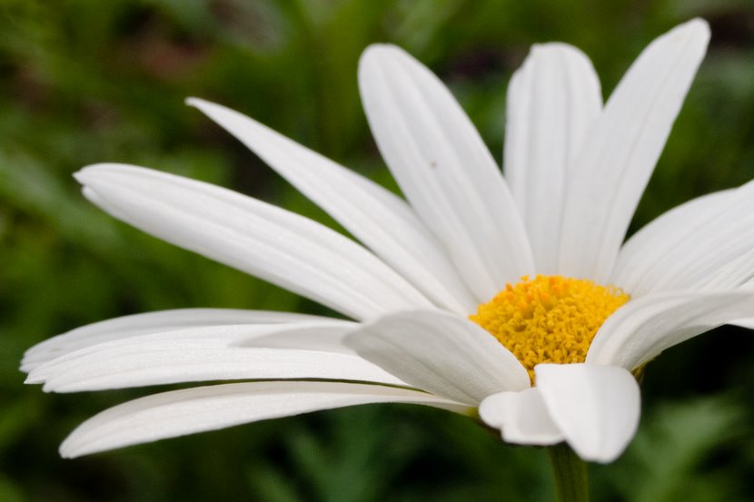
what length is the white petal at pixel x=226, y=409 -> About 3 cm.
The white petal at pixel x=226, y=409 and the yellow disc floret at pixel x=548, y=317: which one is nearer to the camera? -> Pretty sure it's the white petal.
